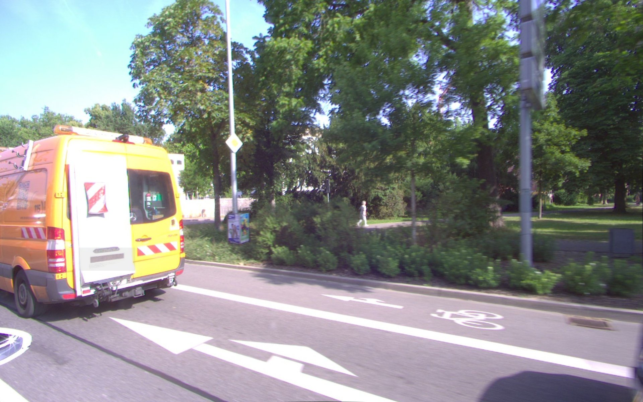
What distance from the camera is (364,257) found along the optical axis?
7659 mm

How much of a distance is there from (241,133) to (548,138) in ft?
69.8

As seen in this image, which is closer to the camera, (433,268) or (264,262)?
(433,268)

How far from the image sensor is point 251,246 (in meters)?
10.0

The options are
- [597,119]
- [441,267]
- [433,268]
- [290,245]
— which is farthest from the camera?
[597,119]

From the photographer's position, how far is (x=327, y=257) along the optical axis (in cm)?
752

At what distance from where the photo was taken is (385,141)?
26.0 feet

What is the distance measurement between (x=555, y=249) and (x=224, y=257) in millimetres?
8253

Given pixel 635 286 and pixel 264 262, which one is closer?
pixel 635 286

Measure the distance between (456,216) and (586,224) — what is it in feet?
56.0

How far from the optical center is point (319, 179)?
26.5 meters

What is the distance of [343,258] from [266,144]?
1595 cm

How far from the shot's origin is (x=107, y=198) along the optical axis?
4436 mm

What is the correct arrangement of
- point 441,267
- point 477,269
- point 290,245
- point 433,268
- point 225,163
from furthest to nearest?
point 225,163
point 290,245
point 433,268
point 441,267
point 477,269

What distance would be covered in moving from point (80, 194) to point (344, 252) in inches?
210

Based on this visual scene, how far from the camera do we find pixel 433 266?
7.16 meters

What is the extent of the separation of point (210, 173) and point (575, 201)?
57015 mm

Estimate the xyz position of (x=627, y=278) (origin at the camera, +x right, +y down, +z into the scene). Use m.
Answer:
(4.65, 1.05, 5.01)

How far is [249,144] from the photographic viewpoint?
11941mm

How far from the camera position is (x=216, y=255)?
31.3 ft

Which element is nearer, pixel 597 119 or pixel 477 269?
pixel 477 269

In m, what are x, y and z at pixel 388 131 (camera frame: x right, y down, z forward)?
(1.72, -1.87, 8.51)

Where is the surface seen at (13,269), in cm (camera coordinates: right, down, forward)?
(-462, 90, 493)
